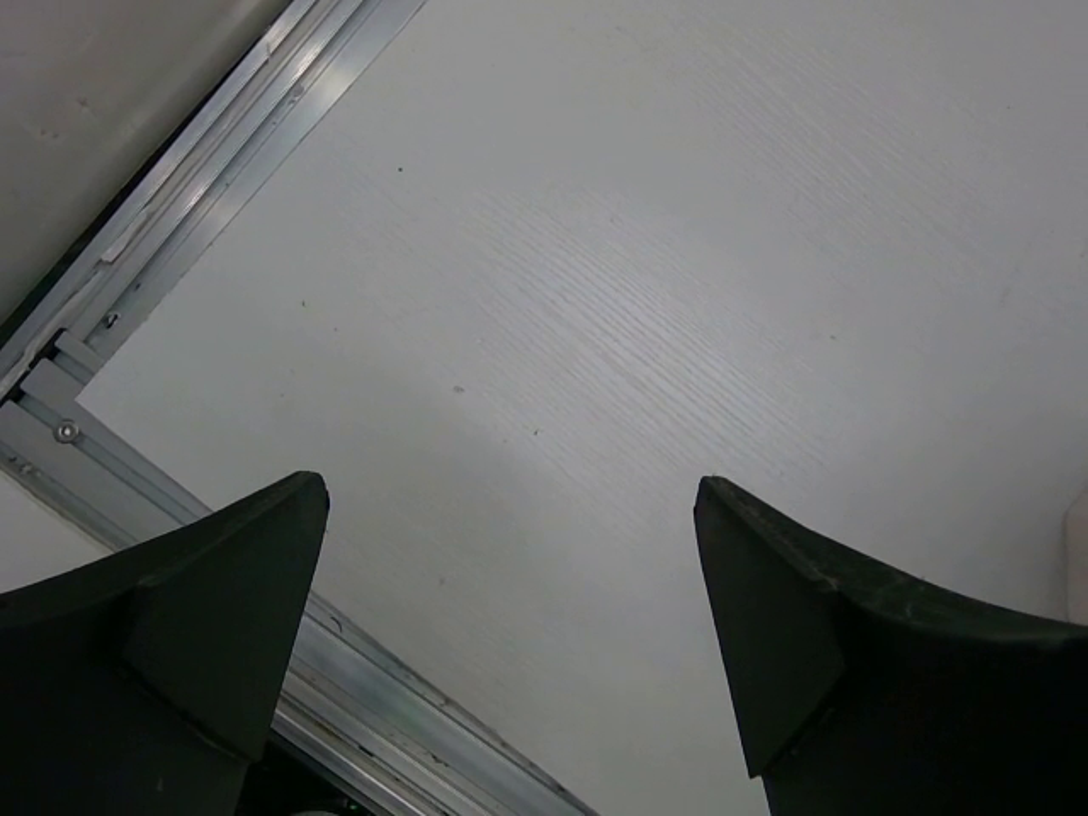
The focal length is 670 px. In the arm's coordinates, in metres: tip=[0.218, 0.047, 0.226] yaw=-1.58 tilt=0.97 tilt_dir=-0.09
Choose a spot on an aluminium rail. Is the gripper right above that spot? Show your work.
Aluminium rail: pixel (186, 187)
Where the gripper would land: (475, 477)
Gap right in the image ≈ -0.166 m
Gap up in the image ≈ 0.162 m
Image right, in the arm's axes = (cos(yaw), sin(yaw)) = (cos(-1.58), sin(-1.58)) = (-0.009, -1.000)
Image up, in the arm's axes = (-sin(yaw), cos(yaw)) = (1.000, -0.009)
Move = gap right * image right + gap up * image up = -0.166 * (-0.009, -1.000) + 0.162 * (1.000, -0.009) = (0.163, 0.165) m
Goal = tip + move = (0.218, 0.047) + (0.163, 0.165) = (0.381, 0.212) m
Distance to move = sqrt(0.163^2 + 0.165^2) = 0.232 m
Lined up (within 0.02 m)? 0.232 >= 0.02, so no
